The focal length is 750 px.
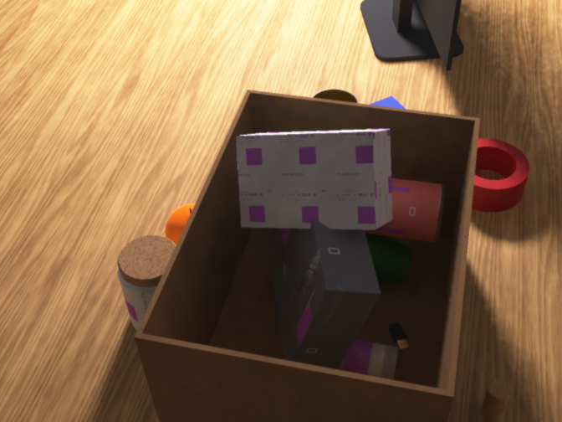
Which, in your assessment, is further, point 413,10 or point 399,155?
point 413,10

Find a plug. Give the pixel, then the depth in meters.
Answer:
(398, 336), 0.909 meters

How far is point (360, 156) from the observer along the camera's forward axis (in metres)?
0.80

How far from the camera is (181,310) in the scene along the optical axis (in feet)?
2.73

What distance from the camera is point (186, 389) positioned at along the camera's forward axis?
30.07 inches

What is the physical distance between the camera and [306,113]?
38.73 inches

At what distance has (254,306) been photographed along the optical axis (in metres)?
1.01

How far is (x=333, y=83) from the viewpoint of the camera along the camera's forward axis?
1361 millimetres

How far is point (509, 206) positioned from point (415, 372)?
332 mm

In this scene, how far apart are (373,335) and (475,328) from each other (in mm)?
134

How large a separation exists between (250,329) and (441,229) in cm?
31.1

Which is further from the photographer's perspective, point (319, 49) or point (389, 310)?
point (319, 49)

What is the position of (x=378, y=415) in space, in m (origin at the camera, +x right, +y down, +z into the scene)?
(0.092, 0.194, 0.711)

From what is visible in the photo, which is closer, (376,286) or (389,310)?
(376,286)

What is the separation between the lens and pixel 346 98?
1.17 meters

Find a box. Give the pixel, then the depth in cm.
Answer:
(321,290), 78.1 cm

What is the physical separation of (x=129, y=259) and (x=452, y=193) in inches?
17.22

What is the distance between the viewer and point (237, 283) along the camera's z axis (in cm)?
103.7

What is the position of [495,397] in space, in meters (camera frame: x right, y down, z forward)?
(0.242, 0.210, 0.844)
